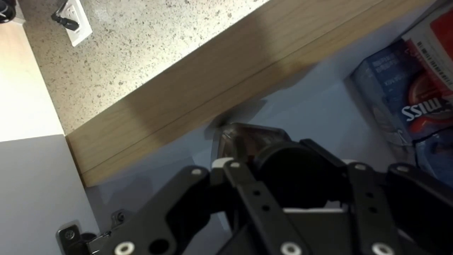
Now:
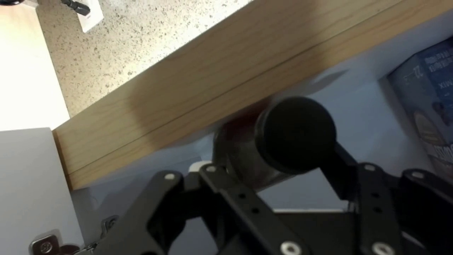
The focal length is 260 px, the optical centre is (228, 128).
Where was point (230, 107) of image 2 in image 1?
[219, 109]
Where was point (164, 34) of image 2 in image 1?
[152, 45]
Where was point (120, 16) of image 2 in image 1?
[109, 30]
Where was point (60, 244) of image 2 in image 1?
[80, 232]
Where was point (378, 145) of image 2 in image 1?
[346, 136]
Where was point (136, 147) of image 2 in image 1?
[142, 146]
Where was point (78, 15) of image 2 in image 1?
[66, 30]
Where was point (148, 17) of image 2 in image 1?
[136, 31]
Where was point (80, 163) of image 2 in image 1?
[92, 163]
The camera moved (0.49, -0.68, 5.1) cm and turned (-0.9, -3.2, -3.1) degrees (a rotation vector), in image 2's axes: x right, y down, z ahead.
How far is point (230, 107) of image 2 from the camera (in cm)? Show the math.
In image 1: (219, 109)
Lens distortion: small
Without the rotation = (219, 109) rotated by (0.9, 3.2, 3.1) degrees = (235, 105)
Parallax in x = 235 - 230 = 5 px, too small to triangulate
Estimated depth ≈ 20.0 cm
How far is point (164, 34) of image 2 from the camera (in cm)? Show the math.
In image 1: (152, 45)
Lens distortion: small
Without the rotation = (152, 45) rotated by (0.9, 3.2, 3.1) degrees = (172, 38)
Parallax in x = 172 - 164 = 8 px, too small to triangulate
Estimated depth ≈ 56.5 cm
